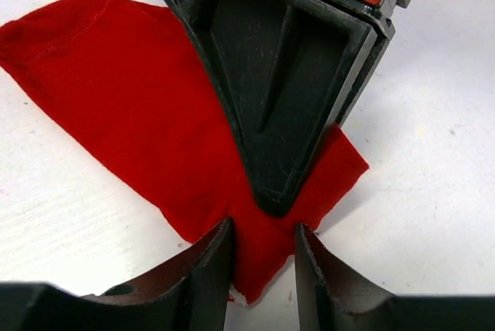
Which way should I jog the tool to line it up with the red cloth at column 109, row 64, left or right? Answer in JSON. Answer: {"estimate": "left"}
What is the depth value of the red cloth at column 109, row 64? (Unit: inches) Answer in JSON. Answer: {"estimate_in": 7.0}
